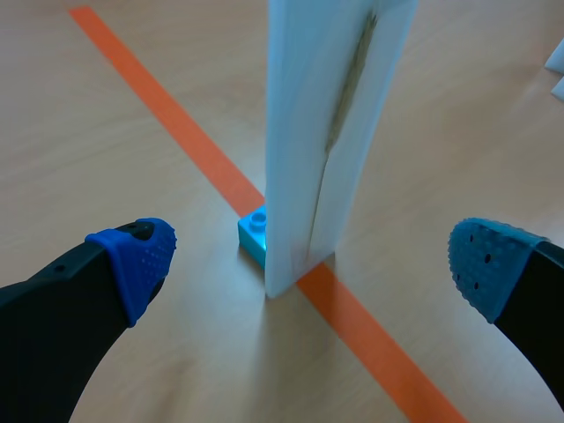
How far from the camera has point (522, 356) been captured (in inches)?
6.48

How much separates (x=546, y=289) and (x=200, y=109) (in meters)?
0.23

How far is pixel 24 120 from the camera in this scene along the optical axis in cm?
23.1

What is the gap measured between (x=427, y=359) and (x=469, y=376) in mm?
19

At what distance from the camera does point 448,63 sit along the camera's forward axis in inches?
12.39

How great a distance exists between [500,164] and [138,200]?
0.24 meters

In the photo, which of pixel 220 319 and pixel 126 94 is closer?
pixel 220 319

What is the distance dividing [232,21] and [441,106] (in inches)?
8.17

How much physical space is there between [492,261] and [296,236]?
0.07 metres

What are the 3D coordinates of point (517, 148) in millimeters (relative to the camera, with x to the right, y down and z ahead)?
(172, -52, 254)

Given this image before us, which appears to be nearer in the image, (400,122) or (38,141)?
(38,141)

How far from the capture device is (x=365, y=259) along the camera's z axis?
18.9cm

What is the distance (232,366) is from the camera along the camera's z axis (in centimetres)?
15.3

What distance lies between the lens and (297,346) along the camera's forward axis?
160mm

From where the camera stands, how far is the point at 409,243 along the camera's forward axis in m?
0.20

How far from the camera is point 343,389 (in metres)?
0.15

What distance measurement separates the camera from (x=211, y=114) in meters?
0.25

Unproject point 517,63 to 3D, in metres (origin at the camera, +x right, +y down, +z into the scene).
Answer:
(0.221, -0.147, 0.325)

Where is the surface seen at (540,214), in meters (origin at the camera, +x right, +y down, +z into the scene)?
(0.163, -0.003, 0.218)

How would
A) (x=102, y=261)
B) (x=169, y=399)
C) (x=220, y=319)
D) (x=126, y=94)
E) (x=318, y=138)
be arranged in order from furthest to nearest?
(x=126, y=94) > (x=220, y=319) > (x=169, y=399) > (x=318, y=138) > (x=102, y=261)

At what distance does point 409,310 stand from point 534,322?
93 millimetres

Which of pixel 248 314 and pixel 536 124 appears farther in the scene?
pixel 536 124

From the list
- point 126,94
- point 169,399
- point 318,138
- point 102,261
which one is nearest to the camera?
point 102,261
